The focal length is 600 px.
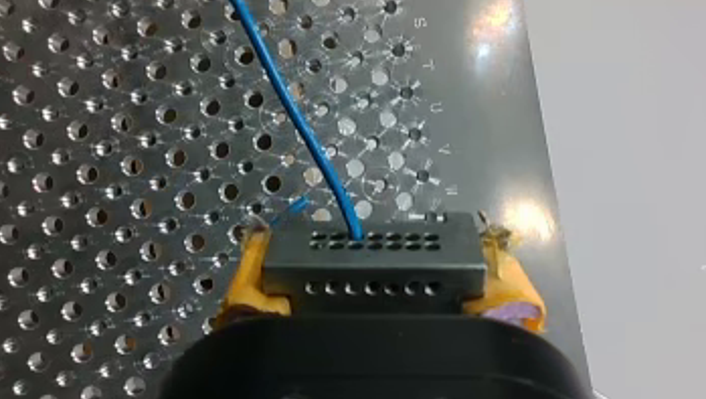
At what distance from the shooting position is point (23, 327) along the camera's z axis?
0.281 m

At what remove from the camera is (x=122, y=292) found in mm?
282

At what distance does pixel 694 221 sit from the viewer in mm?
298

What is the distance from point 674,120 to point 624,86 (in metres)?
0.031

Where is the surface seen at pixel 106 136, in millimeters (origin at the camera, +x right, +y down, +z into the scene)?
(-112, -28, 281)

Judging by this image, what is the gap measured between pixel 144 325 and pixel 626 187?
0.787 feet

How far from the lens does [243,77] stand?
283 mm

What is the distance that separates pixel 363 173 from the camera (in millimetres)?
285

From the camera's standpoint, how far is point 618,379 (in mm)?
301

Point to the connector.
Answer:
(371, 264)

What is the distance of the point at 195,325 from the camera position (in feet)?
0.931

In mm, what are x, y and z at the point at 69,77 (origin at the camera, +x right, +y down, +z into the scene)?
(-128, -55, 281)

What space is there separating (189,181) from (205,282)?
0.048 metres

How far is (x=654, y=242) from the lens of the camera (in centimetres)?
29.7

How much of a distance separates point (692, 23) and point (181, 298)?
0.279 meters
